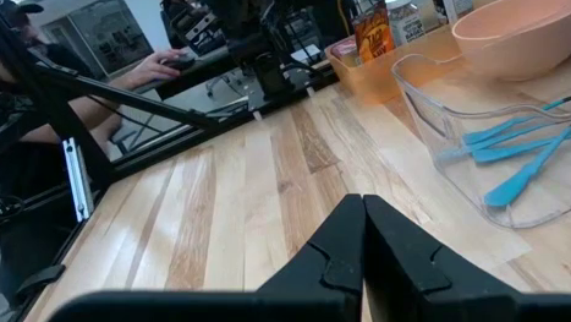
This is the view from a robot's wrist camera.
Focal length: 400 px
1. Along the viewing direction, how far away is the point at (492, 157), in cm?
Depth: 35.0 cm.
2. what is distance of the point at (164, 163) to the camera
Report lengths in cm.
About 75.0 cm.
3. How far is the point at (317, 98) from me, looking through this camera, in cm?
I'd say 69.9 cm.
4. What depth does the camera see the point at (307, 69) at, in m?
Around 0.744 m.
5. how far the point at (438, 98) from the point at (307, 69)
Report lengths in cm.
Roughly 30.1 cm.
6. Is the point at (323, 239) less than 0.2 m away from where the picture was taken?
Yep.
